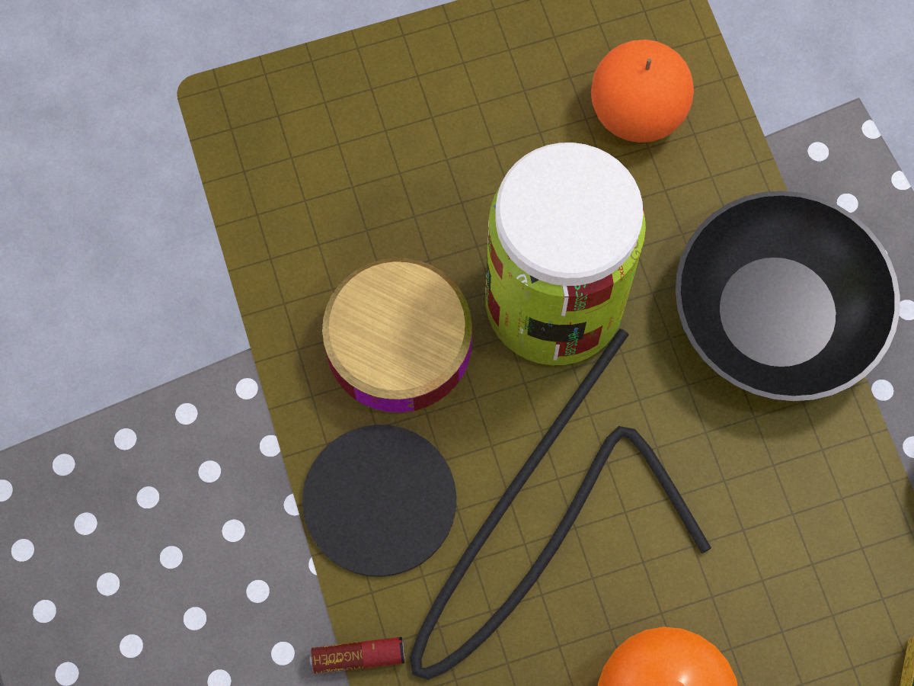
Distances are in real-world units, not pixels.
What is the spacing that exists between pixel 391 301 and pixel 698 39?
268mm

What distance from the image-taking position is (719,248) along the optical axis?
3.091 feet

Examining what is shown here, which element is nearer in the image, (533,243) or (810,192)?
(533,243)

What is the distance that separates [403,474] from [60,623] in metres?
0.207

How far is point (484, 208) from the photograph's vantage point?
3.175 feet

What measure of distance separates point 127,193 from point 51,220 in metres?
0.084

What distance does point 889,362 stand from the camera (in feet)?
3.073

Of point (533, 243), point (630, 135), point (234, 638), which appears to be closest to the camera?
point (533, 243)

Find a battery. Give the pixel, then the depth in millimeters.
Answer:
(357, 655), 868 millimeters

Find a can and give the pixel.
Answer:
(397, 334)

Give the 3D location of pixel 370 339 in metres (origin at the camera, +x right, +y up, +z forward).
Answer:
(-0.049, 0.002, 0.904)

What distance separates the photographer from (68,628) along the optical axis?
34.94 inches

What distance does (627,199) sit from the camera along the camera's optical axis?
81.7 centimetres

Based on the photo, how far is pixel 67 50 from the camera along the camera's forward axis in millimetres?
1756

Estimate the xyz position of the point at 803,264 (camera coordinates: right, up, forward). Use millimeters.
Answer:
(205, 46, 951)

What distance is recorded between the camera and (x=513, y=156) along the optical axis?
97.9cm

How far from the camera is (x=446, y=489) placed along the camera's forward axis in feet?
2.978

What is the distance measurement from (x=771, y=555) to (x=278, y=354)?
0.305 meters
